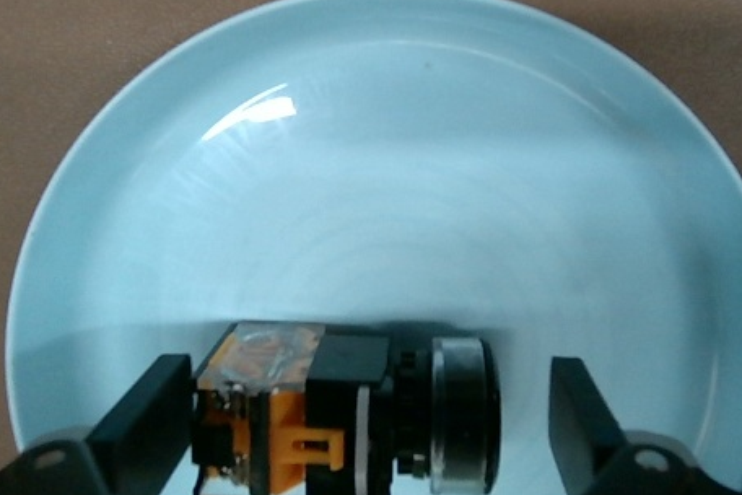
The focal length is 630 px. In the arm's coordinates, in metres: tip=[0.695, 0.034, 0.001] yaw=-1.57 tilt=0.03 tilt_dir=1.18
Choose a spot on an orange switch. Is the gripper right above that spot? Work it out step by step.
Orange switch: at (347, 419)
Going straight down, the gripper lands at: (370, 393)
Offset right in the picture: about -0.002 m
Offset up in the picture: about 0.009 m (as if seen from straight overhead; perspective puts the point's pixel below the landing spot)
Picture right, in the arm's axes = (cos(yaw), sin(yaw)) = (cos(-1.57), sin(-1.57)) = (0.001, -1.000)
Picture up, in the arm's axes = (-sin(yaw), cos(yaw)) = (1.000, 0.001)
Move = offset right * picture right + offset up * picture up = -0.002 * (0.001, -1.000) + 0.009 * (1.000, 0.001) = (0.009, 0.002) m
New position = tip + move = (0.695, 0.034) + (0.009, 0.002) = (0.704, 0.036) m
Distance to move = sqrt(0.009^2 + 0.002^2) = 0.009 m
Lined up (within 0.02 m)? 0.009 < 0.02, so yes
